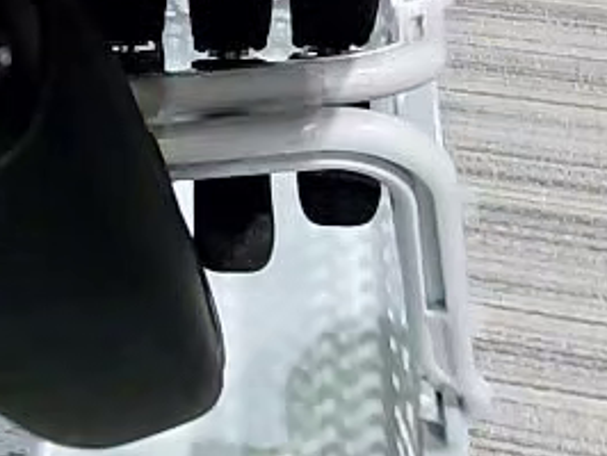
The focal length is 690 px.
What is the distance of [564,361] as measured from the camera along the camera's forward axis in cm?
65.9

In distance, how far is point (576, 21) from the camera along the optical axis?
0.836m

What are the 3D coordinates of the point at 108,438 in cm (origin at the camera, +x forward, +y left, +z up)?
(8.6, 2.4, -2.6)

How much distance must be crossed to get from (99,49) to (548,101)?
0.782 meters

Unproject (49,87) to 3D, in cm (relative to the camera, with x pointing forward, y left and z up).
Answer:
(5.1, 2.0, 1.1)

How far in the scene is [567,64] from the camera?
80.6 cm

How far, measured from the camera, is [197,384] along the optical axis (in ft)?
0.288

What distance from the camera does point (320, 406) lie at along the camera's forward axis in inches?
18.75

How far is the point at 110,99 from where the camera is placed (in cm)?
5.9

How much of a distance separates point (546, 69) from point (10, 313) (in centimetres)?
81.5

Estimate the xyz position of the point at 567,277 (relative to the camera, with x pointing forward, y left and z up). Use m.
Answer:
(0.694, -0.233, -0.040)

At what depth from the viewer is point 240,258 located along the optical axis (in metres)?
0.151

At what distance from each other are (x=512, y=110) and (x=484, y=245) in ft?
0.545

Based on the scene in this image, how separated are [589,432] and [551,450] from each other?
0.122ft

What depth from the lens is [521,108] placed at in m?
0.775

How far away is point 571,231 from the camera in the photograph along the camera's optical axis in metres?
0.715
